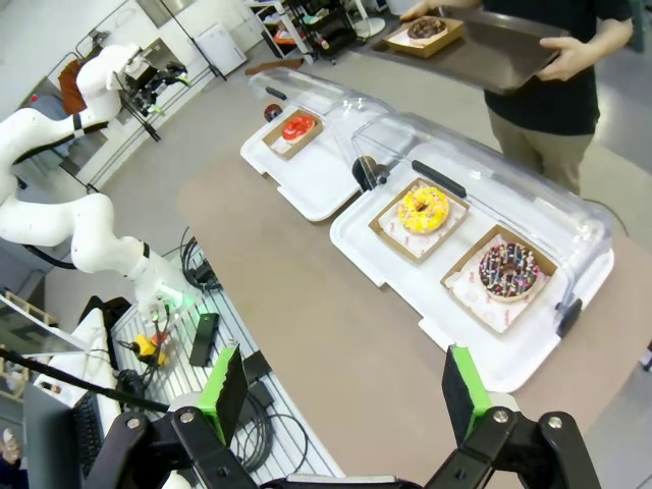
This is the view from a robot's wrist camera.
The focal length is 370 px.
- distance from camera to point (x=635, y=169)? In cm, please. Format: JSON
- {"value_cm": 131.8}
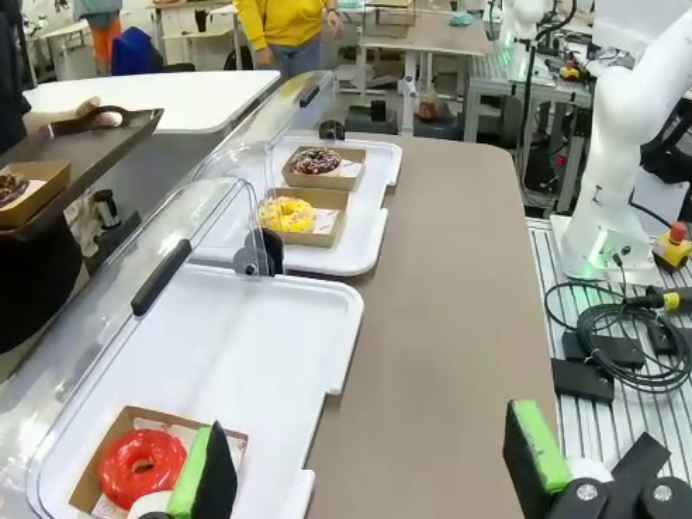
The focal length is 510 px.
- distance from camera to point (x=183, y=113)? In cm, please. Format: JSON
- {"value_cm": 136.3}
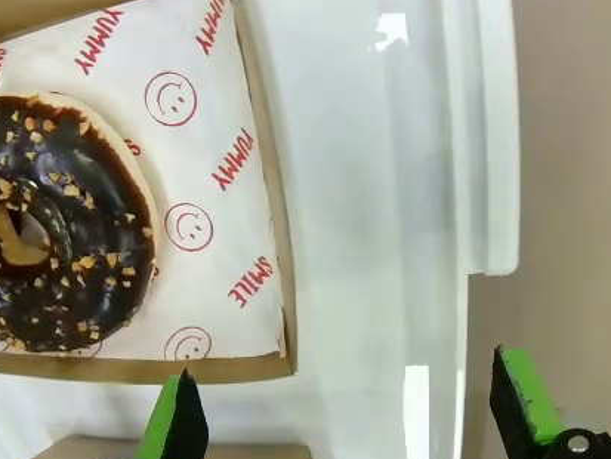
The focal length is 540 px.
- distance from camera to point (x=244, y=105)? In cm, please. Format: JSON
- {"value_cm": 16.0}
